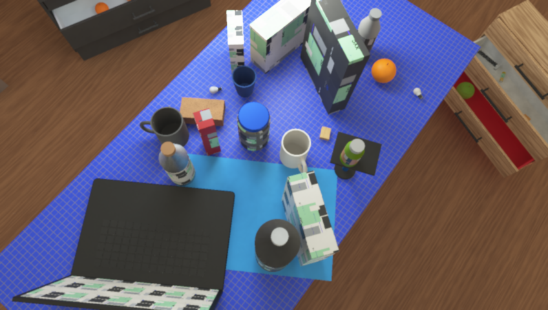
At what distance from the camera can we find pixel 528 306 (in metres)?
1.796

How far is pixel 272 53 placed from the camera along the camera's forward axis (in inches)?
43.13

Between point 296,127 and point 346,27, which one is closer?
point 346,27

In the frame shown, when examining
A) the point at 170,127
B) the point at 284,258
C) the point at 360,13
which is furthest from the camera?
the point at 360,13

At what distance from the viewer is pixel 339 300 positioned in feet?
5.812

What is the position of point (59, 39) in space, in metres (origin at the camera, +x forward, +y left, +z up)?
(2.131, 1.113, 0.599)

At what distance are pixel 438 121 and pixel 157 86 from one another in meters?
1.427

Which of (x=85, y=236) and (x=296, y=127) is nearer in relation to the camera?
(x=85, y=236)

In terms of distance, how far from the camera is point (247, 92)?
1.110m

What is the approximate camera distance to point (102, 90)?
2048 millimetres

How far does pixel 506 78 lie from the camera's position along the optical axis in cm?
178.2

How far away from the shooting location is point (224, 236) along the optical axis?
1004 millimetres

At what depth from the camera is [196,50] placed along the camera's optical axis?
214.5cm

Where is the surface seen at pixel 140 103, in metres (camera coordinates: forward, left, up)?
(2.034, 0.662, 0.258)

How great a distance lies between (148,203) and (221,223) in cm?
18.8

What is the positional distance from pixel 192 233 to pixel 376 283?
109.4 cm

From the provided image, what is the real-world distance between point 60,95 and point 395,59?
163.7cm
